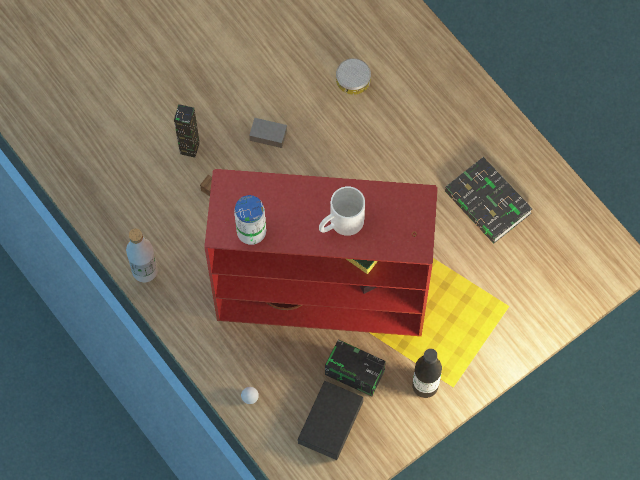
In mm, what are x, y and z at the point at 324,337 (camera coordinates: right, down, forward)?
(10, 225, 4331)

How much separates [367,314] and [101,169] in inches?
28.81

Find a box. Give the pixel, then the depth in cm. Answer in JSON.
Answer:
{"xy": [330, 420], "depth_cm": 421.8}

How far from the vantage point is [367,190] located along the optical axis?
393.7cm

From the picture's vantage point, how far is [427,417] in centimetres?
426.3

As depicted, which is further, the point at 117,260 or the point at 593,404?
the point at 593,404

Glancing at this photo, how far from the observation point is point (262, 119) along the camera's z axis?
14.750ft

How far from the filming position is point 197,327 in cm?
434.1

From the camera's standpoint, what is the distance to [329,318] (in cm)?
434.0

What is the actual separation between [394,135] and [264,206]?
683 millimetres

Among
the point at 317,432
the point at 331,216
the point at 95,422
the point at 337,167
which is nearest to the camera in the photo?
the point at 331,216

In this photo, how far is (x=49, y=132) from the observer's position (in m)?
4.519

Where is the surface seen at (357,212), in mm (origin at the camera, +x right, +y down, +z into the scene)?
(78, -57, 3915)

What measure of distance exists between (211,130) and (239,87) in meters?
0.132

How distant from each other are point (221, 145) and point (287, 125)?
167 mm

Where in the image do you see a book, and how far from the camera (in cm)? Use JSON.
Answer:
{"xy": [488, 200], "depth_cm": 442.0}

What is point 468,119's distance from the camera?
4.528 meters

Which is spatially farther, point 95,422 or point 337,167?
point 95,422

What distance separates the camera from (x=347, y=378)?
13.910ft
